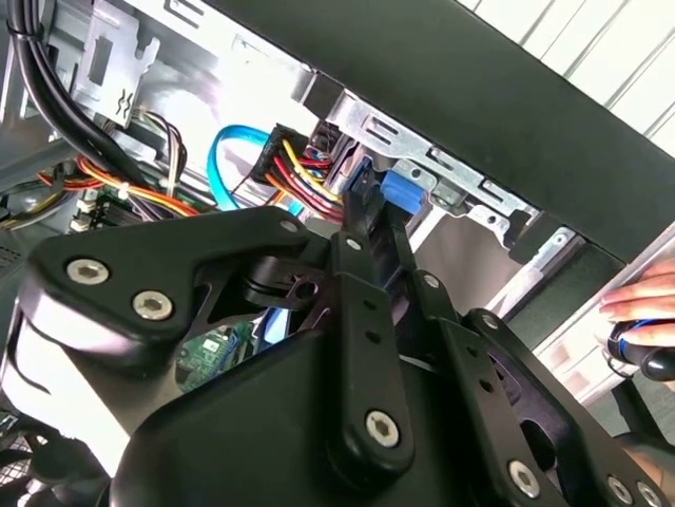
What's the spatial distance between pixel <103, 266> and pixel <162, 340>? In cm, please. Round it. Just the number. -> 2
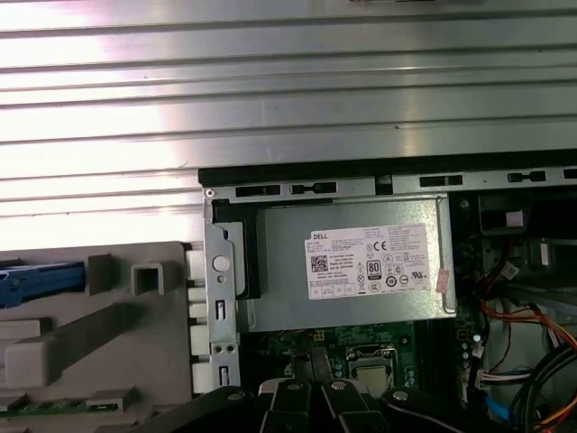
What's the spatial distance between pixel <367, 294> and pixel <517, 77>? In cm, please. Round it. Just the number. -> 34
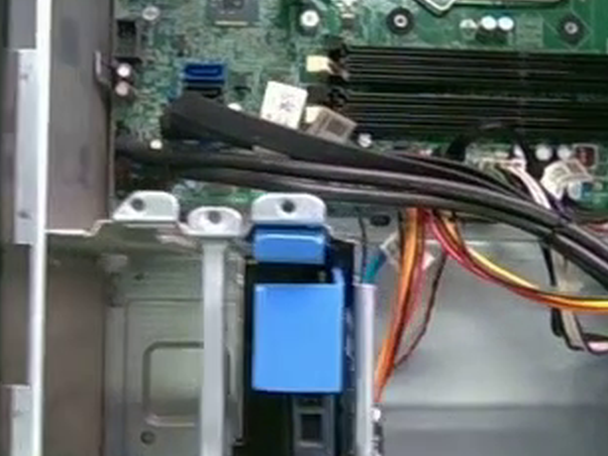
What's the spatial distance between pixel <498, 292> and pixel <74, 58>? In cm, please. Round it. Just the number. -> 20
